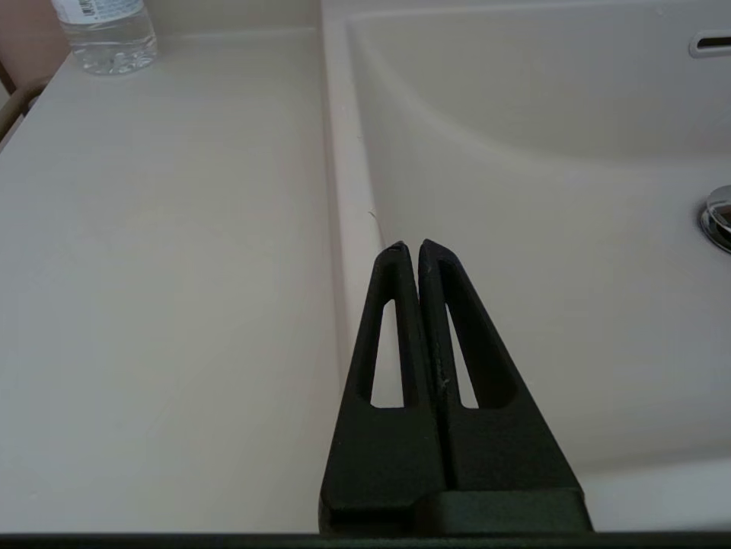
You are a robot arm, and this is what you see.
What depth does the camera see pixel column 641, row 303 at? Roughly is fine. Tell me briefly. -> The z-distance from the camera to pixel column 641, row 303 is 13 inches.
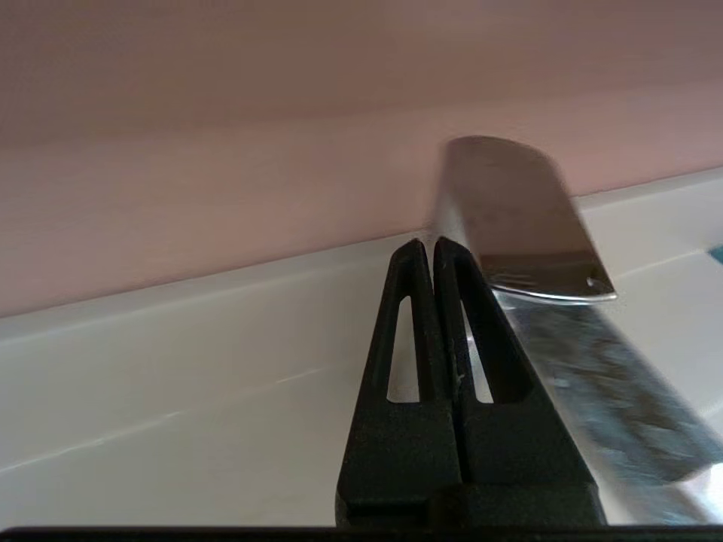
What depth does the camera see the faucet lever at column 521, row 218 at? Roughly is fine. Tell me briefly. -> The z-distance from the camera to the faucet lever at column 521, row 218 is 6 inches.
